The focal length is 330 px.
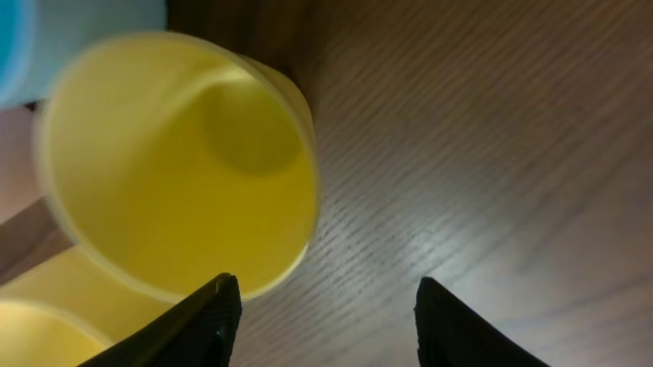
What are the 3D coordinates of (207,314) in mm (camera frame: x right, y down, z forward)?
(-28, 32, 80)

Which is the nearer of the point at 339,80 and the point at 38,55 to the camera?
the point at 38,55

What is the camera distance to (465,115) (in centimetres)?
15.7

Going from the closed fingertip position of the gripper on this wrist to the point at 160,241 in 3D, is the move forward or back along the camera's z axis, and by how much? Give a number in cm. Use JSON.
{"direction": "forward", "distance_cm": 2.2}

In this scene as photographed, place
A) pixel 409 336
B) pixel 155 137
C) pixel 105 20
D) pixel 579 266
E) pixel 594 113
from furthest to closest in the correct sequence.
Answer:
pixel 409 336 > pixel 579 266 > pixel 594 113 > pixel 155 137 > pixel 105 20

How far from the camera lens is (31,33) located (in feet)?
0.258

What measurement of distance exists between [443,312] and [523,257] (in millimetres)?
134

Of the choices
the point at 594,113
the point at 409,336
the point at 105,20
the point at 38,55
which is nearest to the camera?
the point at 38,55

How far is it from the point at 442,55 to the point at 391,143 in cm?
4.5

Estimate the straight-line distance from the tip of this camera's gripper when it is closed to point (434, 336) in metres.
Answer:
0.031

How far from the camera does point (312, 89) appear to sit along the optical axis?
0.515ft

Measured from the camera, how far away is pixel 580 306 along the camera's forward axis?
193mm

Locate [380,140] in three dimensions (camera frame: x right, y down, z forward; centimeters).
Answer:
(2.8, -2.1, 16.4)

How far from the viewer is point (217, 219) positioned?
0.454 feet

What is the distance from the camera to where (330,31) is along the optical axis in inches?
5.79

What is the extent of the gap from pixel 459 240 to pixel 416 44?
10.5cm

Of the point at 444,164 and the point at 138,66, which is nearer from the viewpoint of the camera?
the point at 138,66

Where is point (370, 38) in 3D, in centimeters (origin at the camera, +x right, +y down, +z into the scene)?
(2.1, -6.4, 14.7)

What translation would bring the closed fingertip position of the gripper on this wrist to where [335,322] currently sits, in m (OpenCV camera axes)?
(0.008, 0.054, 0.114)

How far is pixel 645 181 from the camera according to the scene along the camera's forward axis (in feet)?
0.535

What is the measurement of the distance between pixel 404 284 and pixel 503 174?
82mm

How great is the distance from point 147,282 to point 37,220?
0.146m

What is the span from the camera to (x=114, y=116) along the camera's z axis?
0.105m

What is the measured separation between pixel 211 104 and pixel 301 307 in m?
0.131

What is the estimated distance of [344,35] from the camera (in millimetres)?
147

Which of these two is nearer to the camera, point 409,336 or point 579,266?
point 579,266

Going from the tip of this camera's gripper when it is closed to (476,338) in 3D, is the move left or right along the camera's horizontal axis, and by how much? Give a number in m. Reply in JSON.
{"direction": "right", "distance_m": 0.030}
